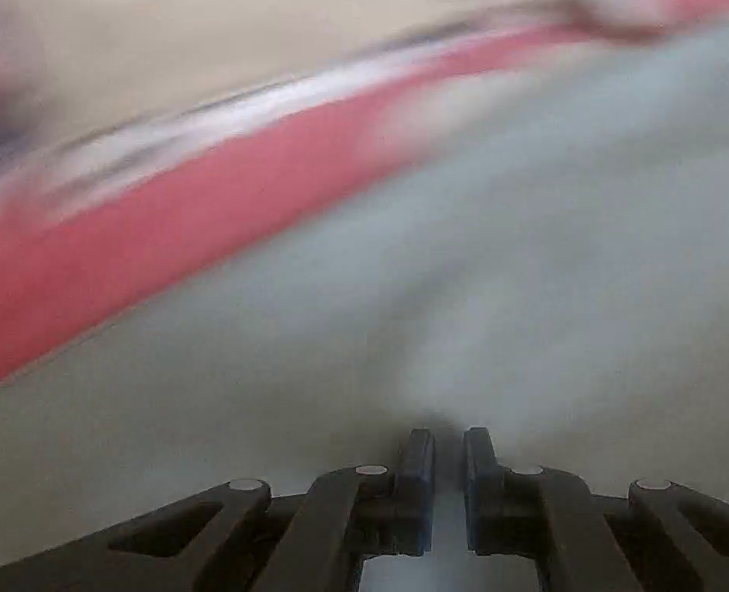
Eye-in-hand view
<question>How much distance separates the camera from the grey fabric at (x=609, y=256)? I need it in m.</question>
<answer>About 0.163 m from the camera.</answer>
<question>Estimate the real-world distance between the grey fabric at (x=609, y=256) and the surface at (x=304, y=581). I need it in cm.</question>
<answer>That's roughly 13.7 cm.</answer>
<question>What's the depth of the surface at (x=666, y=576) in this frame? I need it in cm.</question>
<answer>The depth is 6.4 cm.</answer>
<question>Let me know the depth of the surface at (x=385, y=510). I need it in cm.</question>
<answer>Estimated at 9.2 cm.</answer>
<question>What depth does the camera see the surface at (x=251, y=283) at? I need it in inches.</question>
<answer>6.9 in, roughly.</answer>
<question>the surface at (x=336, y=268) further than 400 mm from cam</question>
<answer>No</answer>
